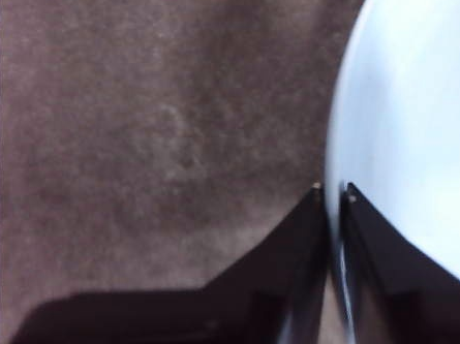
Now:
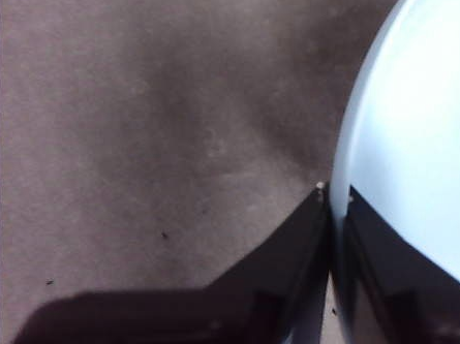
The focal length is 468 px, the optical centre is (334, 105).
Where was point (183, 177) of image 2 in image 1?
[101, 223]
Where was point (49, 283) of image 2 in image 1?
out of view
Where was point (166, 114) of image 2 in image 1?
[66, 61]
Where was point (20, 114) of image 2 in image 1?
out of view
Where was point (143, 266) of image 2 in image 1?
out of view
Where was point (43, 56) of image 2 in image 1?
out of view
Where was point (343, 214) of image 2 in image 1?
on the gripper
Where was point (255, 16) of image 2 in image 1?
out of view
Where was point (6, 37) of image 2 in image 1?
out of view
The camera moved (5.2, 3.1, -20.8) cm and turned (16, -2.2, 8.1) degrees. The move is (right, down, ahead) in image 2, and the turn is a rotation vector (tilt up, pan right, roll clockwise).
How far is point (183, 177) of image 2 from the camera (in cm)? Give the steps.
Match in image 1: (101, 223)
Lens distortion: small
With the camera's turn undone = (101, 223) rotated by (-16, 2.2, -8.1) degrees = (125, 409)
Shift in y = 409 - 177 = 232 px
Pixels from centre = 409 - 105 = 304 px
Depth = (focal length * move down - pixels from centre * move ahead) / shift = (468 * 3.1 - 304 * (-20.8)) / 232 = (1450.8 - (-6323.2)) / 232 = 7774 / 232 = 33.5 cm
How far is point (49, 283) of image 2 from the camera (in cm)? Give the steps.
Match in image 1: out of view, so can't triangulate
Depth by eye ≈ 30.3 cm
